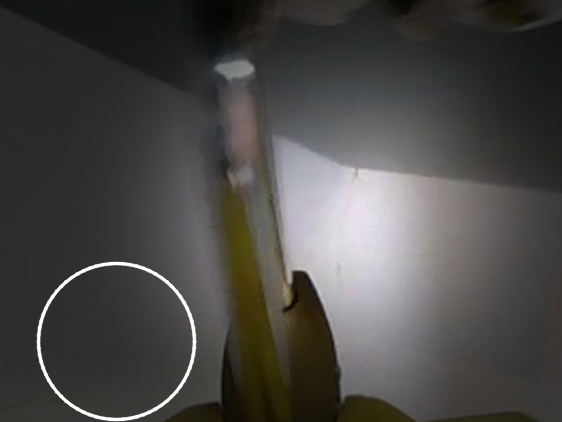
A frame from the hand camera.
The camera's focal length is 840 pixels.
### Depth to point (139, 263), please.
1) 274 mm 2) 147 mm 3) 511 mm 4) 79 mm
2

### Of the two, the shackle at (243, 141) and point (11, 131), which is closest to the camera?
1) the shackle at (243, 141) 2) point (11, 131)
1

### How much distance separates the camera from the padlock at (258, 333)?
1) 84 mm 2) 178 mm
1

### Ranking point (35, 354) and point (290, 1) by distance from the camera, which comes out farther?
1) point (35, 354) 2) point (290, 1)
1

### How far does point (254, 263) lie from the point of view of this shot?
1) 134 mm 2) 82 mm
2

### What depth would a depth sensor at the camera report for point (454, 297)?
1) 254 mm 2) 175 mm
1

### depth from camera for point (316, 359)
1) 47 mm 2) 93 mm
2

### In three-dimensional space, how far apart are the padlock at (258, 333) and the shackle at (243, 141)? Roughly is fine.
20 mm

